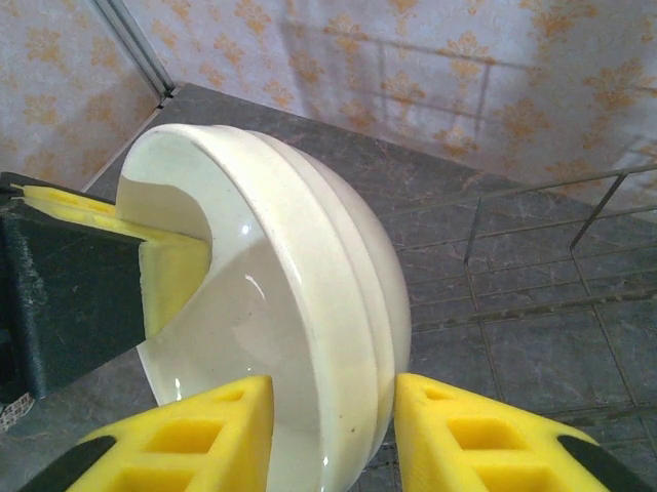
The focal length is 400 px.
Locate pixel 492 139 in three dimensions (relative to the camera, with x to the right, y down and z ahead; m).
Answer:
(0.192, -0.124, 0.482)

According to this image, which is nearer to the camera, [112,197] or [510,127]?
[510,127]

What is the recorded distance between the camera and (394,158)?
566 millimetres

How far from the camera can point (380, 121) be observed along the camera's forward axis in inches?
21.98

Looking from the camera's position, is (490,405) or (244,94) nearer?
(490,405)

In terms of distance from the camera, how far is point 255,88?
2.120 ft

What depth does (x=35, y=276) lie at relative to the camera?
10.9cm

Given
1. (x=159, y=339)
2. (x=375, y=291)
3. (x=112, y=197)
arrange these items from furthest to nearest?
(x=112, y=197) > (x=159, y=339) > (x=375, y=291)

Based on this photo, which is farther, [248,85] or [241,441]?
[248,85]

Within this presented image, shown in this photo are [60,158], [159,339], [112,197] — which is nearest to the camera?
[159,339]

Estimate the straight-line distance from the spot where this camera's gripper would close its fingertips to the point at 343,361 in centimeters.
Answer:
1.8

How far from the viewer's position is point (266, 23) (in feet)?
1.69

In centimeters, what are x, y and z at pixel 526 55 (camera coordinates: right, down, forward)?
(18.3, -17.7, 37.7)

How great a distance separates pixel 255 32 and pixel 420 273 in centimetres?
39.0

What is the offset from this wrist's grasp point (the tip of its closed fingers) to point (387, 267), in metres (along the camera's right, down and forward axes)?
(0.013, -0.029, 0.007)

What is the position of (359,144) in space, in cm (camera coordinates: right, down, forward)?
(4.0, -14.5, 59.1)

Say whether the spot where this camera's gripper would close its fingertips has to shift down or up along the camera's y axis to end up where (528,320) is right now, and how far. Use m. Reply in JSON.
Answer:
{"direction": "down", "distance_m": 0.048}

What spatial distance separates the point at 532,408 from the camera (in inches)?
15.28

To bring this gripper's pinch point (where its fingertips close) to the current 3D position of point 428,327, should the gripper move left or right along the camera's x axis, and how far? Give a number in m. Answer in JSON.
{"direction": "right", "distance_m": 0.106}

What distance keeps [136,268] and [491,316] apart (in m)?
0.40

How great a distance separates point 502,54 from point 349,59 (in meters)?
0.18

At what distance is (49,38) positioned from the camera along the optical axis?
0.59 meters

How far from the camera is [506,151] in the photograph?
48.5 cm

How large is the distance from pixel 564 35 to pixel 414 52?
148 mm

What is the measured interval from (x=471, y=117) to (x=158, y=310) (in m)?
0.44

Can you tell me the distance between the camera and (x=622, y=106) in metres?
0.37

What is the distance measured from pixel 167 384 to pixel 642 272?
0.49 m
